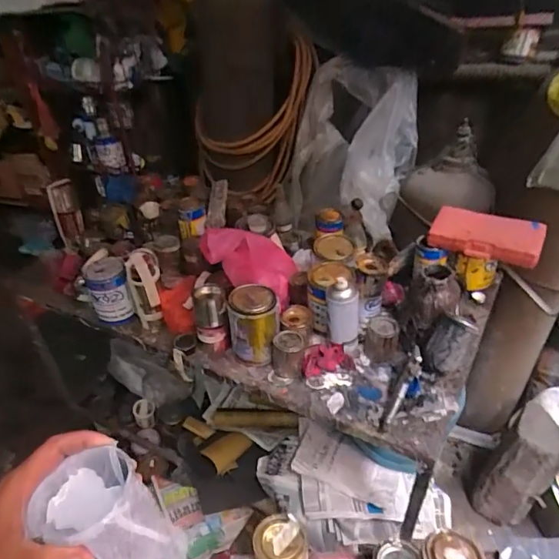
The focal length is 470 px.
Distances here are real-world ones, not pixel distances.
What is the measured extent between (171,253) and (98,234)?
327mm

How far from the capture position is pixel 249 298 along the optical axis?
3.181 feet

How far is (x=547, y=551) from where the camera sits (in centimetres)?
69.8

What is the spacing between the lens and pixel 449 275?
92.2 cm

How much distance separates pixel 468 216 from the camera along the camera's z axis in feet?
3.55

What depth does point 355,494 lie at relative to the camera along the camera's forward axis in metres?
1.18

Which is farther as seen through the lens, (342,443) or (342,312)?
(342,443)

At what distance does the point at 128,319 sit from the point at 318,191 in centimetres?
75.3

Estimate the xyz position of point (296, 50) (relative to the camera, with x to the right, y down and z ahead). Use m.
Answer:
(0.055, -0.801, 1.742)

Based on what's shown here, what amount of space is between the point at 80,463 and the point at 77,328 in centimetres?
117.2

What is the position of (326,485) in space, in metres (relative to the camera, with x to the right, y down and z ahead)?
(0.123, 0.545, 1.199)

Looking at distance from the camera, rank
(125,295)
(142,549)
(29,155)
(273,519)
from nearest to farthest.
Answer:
(142,549) → (273,519) → (125,295) → (29,155)

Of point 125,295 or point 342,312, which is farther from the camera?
point 125,295

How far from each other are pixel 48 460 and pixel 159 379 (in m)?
1.24

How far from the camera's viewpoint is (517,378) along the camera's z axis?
1519 millimetres

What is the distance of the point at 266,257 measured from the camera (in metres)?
1.06

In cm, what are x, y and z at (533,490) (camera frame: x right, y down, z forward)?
(69.0, 57.7, 126.3)

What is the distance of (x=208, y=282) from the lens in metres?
1.09

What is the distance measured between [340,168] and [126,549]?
1.31 metres

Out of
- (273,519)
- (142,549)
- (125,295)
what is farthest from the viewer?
(125,295)

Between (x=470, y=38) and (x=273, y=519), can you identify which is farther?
(x=470, y=38)

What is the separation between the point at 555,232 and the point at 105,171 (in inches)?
64.95

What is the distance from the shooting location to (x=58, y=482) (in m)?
0.35
